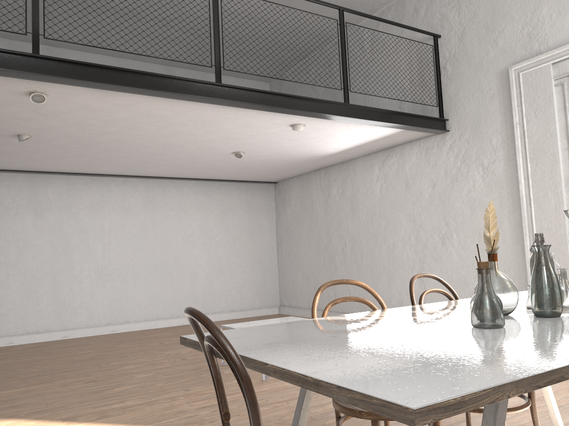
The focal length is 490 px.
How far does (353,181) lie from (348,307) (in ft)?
6.31

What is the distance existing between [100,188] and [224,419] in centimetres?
695

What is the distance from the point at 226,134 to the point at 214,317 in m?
3.99

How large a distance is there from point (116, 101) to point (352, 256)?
4323 millimetres

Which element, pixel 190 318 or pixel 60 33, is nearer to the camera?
pixel 190 318

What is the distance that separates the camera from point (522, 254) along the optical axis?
5.12m

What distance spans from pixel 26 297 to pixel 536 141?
6.85 meters

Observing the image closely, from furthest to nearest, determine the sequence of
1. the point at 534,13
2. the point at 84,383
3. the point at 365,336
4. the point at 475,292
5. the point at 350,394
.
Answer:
the point at 534,13
the point at 84,383
the point at 475,292
the point at 365,336
the point at 350,394

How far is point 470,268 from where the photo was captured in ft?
18.5

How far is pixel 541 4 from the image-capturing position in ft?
16.2

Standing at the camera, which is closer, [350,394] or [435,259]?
[350,394]

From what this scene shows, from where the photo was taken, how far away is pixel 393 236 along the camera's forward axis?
6.70 m

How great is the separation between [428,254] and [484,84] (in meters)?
2.11

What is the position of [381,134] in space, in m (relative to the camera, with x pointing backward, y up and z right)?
(-5.95, 1.00, 1.17)

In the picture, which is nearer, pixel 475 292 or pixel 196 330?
pixel 196 330

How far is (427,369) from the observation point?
106 cm

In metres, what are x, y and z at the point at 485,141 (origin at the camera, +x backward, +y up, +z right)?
(-5.49, 0.85, 2.24)

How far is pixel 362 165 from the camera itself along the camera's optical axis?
7.25 m

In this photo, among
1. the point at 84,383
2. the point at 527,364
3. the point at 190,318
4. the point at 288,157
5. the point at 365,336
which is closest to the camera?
the point at 527,364

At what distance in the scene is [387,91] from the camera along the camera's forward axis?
6811mm

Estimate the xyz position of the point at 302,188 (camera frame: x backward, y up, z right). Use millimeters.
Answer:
(-8589, 495, 315)

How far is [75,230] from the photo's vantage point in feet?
24.5

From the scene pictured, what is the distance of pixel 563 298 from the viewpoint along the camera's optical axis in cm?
193
